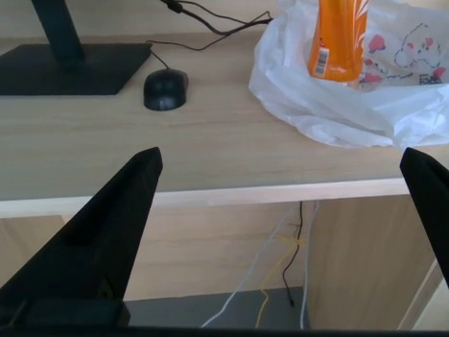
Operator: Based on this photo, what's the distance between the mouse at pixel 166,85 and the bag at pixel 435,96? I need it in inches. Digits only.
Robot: 11.4
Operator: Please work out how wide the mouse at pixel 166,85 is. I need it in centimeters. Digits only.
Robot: 5.0
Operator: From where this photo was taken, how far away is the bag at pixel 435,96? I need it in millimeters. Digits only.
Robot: 214
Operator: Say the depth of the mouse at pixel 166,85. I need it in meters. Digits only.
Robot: 0.377
